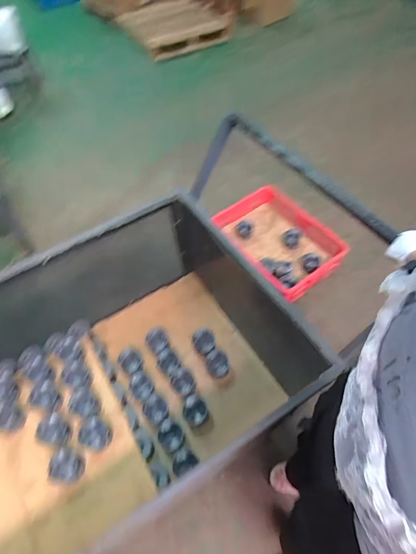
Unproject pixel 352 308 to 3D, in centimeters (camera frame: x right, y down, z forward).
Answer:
(64.6, 14.2, 149.2)

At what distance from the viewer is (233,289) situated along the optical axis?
1410 mm

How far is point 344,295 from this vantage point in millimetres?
1559

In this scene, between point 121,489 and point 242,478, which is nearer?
point 121,489

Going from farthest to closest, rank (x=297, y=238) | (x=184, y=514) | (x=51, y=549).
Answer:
1. (x=297, y=238)
2. (x=184, y=514)
3. (x=51, y=549)

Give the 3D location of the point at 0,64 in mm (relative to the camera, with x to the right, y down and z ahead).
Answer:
(-1304, -1339, 2102)

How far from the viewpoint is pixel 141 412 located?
1.148 m

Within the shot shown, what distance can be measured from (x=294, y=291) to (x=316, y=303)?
12.3 cm

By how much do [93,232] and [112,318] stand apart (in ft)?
1.525

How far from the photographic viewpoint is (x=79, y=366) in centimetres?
112.7

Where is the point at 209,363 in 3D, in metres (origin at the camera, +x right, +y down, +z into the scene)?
(0.007, 0.319, 1.227)

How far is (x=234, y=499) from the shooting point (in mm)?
1232

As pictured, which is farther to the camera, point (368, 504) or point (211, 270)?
point (211, 270)

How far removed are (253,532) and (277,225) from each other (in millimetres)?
1347

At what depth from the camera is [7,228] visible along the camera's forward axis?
1.882 metres

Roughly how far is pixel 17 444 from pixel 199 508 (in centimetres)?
66.0

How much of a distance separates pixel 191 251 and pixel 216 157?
1.465 feet

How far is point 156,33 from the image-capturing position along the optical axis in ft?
7.724

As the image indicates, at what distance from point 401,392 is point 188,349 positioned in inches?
42.54

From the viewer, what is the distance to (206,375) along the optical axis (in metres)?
1.216

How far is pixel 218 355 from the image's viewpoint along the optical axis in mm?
1246

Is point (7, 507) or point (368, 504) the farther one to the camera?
point (7, 507)

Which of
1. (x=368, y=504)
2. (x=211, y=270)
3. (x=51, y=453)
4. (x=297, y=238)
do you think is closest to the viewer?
(x=368, y=504)
